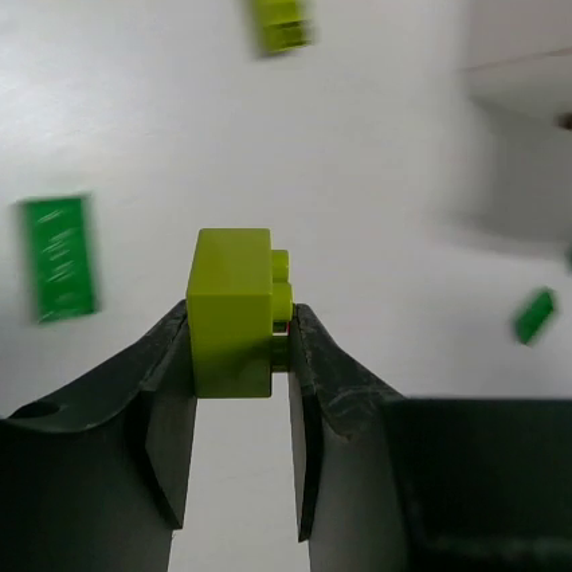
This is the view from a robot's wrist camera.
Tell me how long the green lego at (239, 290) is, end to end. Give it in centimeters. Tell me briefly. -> The real-world length of the green lego at (239, 290) comes to approximately 4.4cm.
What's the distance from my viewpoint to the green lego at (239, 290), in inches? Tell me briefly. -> The green lego at (239, 290) has a depth from the camera of 4.8in.
